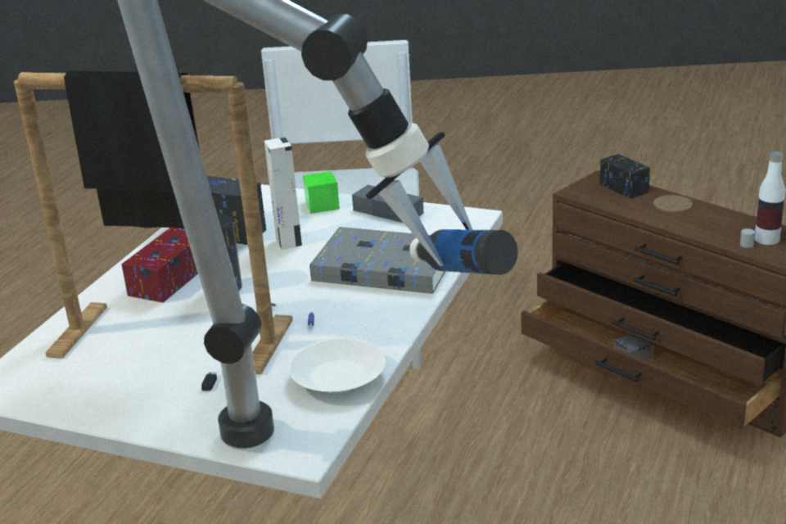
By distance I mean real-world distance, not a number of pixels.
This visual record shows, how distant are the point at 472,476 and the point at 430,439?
0.189m

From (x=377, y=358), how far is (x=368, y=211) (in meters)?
0.545

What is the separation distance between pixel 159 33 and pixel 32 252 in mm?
2944

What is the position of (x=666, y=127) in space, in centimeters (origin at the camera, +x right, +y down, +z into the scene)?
(116.3, -57.2, 476.9)

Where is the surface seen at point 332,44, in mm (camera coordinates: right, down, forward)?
(-66, -235, 1215)

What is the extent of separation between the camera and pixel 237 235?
210.0 centimetres

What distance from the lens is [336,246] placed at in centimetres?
200.4

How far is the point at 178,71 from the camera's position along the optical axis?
5480 mm

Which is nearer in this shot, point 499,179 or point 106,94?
point 106,94

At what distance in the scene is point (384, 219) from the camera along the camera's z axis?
2165 mm

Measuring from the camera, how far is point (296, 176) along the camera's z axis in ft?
11.058

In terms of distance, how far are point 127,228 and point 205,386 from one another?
2.634m

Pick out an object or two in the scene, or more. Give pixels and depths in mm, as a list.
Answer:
- box (160, 267): 1903 mm
- book (373, 261): 1945 mm

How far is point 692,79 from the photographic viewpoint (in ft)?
17.302

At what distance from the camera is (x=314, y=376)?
66.56 inches

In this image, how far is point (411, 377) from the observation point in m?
3.204

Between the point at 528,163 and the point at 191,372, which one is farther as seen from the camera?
the point at 528,163

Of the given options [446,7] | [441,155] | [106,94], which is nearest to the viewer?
[441,155]
